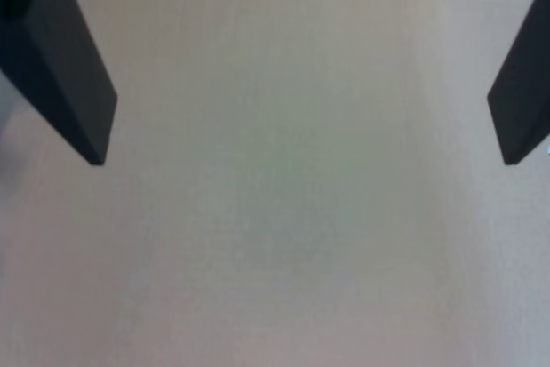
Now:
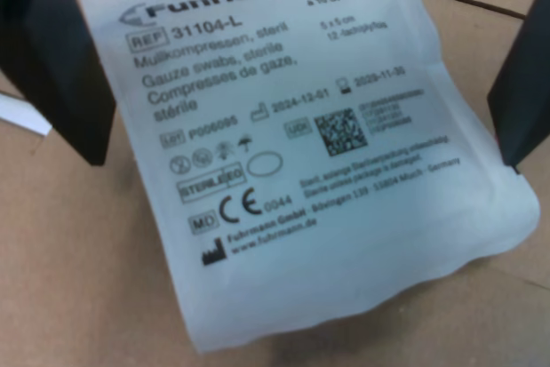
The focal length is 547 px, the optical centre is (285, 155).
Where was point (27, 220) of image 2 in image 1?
out of view
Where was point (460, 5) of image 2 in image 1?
out of view
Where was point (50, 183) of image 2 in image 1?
out of view
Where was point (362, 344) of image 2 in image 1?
out of view
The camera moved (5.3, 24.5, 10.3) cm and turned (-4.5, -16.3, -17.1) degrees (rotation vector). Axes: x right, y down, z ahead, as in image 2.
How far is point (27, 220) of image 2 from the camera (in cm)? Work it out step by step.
Same point in image 1: out of view, so can't triangulate
Depth by eye ≈ 12.5 cm
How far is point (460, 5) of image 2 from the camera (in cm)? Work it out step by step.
Same point in image 1: out of view, so can't triangulate
Depth by eye ≈ 15.3 cm
